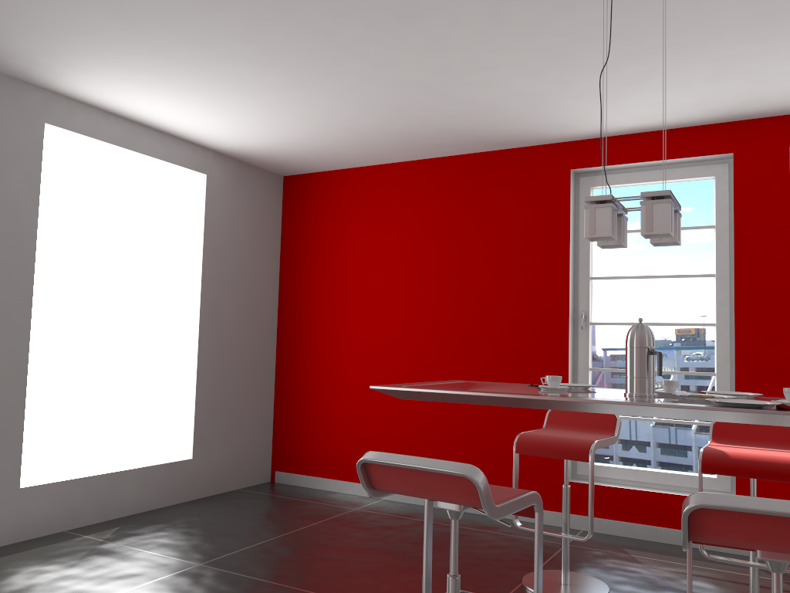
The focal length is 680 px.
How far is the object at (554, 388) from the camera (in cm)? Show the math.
Endpoints: (538, 387), (569, 388)
True size ~ 12.6 cm
Size in pixels = sqrt((569 - 538)**2 + (388 - 387)**2) = 31 px
Distance from the camera = focal length * true size / size in pixels = 680 * 12.6 / 31 = 276.4 cm
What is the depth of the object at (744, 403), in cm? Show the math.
Endpoints: (706, 400), (782, 400)
True size ~ 23.9 cm
Size in pixels = 782 - 706 = 76 px
Distance from the camera = focal length * true size / size in pixels = 680 * 23.9 / 76 = 213.8 cm
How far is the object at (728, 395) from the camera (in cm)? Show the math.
Endpoints: (701, 394), (761, 394)
True size ~ 23.0 cm
Size in pixels = 761 - 701 = 60 px
Distance from the camera = focal length * true size / size in pixels = 680 * 23.0 / 60 = 260.7 cm
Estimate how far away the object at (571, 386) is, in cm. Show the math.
Endpoints: (540, 385), (594, 386)
True size ~ 23.2 cm
Size in pixels = sqrt((594 - 540)**2 + (386 - 385)**2) = 54 px
Distance from the camera = focal length * true size / size in pixels = 680 * 23.2 / 54 = 292.1 cm
